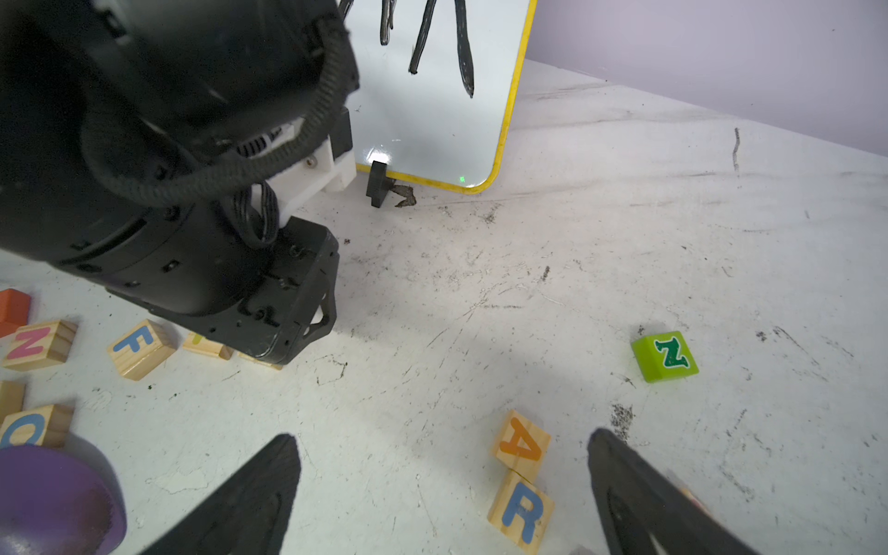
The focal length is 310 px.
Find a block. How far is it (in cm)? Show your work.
Location: (522, 444)
Opposite edges: (507, 467), (535, 426)
Apparent span = sqrt((535 - 507)^2 + (467 - 426)^2) = 50 px
True span: about 3.0 cm
Distance from the camera = focal length * true span / apparent span = 310 * 3.0 / 50 = 18.6 cm
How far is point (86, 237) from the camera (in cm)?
9.0
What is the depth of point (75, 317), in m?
0.256
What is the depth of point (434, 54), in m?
0.267
